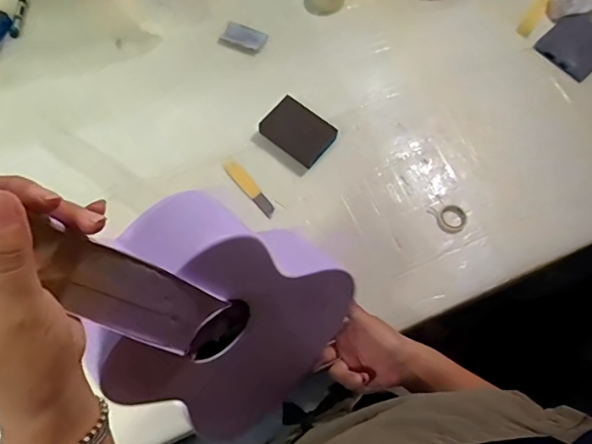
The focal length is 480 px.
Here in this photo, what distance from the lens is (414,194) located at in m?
0.672

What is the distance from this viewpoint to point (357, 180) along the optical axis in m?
0.680

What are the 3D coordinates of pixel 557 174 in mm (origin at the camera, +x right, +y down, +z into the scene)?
(374, -68, 689)

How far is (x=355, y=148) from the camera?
2.275 feet

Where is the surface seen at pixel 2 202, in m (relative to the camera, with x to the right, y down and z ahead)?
(-0.123, -0.008, 0.201)

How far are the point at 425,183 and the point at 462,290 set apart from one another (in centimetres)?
15.5

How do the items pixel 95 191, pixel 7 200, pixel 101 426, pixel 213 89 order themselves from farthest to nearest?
pixel 213 89, pixel 95 191, pixel 101 426, pixel 7 200

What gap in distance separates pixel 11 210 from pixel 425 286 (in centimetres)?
52.4

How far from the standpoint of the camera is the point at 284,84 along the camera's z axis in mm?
706

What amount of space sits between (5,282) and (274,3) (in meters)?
0.689

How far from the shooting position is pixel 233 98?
72.0 cm

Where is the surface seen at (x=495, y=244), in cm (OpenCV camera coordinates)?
(27.3, 3.1, 66.1)

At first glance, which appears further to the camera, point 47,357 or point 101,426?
point 101,426

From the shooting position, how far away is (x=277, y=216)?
66.6 cm

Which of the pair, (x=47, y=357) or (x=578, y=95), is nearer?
(x=47, y=357)

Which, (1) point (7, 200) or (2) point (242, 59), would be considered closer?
(1) point (7, 200)

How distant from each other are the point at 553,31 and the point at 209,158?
54.5cm

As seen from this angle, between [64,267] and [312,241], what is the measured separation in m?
0.437

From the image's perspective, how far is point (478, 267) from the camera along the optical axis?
64.7 cm

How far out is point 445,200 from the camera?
66.5 cm

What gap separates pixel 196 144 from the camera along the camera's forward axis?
2.285 ft

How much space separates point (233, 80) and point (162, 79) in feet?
0.408

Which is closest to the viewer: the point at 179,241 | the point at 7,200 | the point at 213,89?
the point at 7,200
